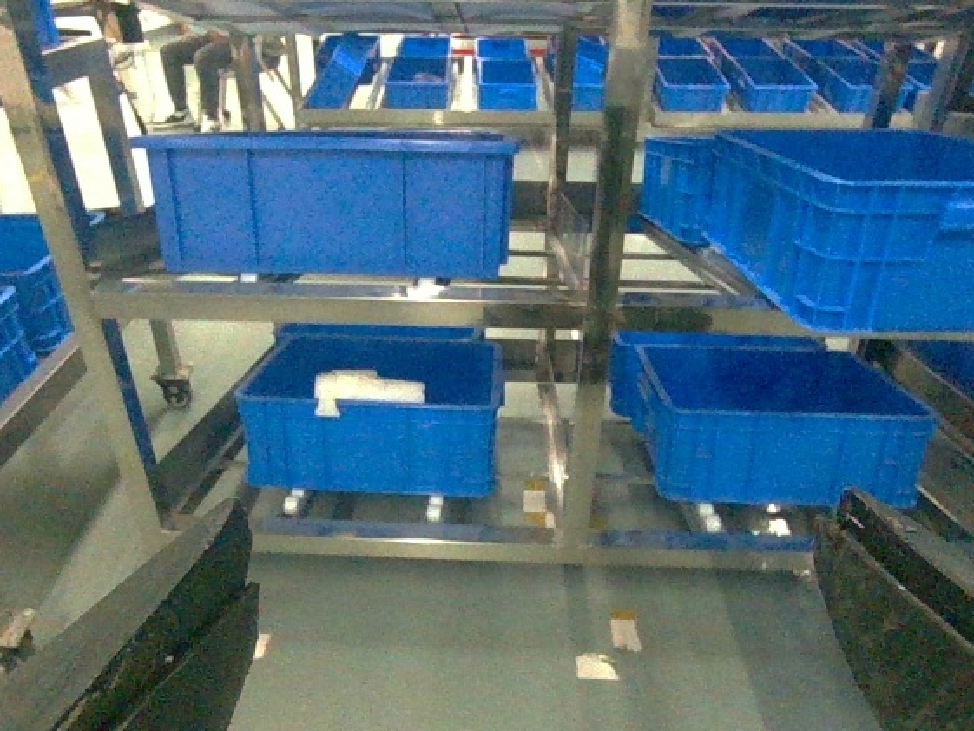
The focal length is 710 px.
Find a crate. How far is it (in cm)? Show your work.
Pixel: (427, 448)
Edge pixels: (239, 409), (496, 420)
Apparent span = sqrt((496 - 239)^2 + (420 - 409)^2) = 257 px
True span: about 40.6 cm
Distance = focal length * true span / apparent span = 710 * 40.6 / 257 = 112.2 cm
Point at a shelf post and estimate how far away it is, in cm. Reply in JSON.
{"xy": [629, 37], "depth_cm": 71.4}
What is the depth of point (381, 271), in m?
0.903
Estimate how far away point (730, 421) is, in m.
1.098
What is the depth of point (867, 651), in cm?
9.3
